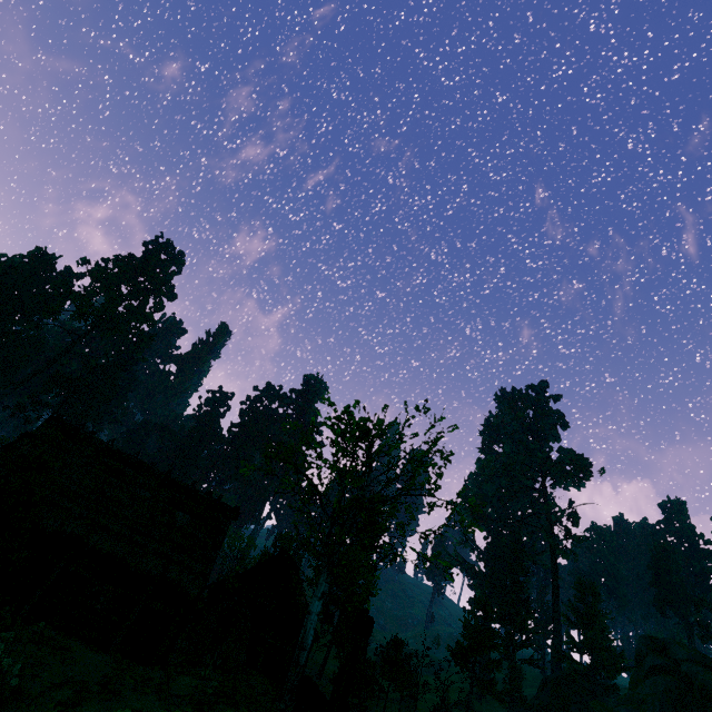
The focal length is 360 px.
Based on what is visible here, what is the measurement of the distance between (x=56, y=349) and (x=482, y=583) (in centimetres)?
9909

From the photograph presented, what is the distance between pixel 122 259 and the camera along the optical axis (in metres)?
72.2

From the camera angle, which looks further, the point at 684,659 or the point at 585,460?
the point at 585,460

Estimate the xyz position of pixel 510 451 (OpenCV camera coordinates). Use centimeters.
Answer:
(3303, 2039, 7631)

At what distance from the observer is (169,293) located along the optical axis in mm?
74812

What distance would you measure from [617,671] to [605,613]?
6353mm

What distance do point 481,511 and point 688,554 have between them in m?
87.2

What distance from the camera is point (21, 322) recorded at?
64688 millimetres

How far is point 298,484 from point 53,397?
65325 millimetres

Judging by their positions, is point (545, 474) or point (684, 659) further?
point (545, 474)

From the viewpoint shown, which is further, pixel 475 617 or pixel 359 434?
pixel 475 617

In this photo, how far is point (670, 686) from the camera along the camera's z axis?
28.6 meters

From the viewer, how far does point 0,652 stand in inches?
451

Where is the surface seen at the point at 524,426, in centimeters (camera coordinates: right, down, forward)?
(3782, 1585, 7988)

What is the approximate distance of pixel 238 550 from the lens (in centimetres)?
6319

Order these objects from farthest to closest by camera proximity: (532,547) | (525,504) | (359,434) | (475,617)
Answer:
1. (525,504)
2. (532,547)
3. (475,617)
4. (359,434)

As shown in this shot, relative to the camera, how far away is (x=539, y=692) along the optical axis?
55531 millimetres

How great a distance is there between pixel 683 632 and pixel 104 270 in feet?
458

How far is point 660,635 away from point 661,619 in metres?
5.37

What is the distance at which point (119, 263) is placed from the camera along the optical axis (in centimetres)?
6862

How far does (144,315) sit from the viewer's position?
223ft

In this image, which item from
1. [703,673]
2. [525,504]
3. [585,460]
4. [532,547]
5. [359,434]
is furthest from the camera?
[525,504]

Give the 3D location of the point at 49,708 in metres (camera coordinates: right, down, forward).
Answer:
(-9.26, 10.63, 10.75)
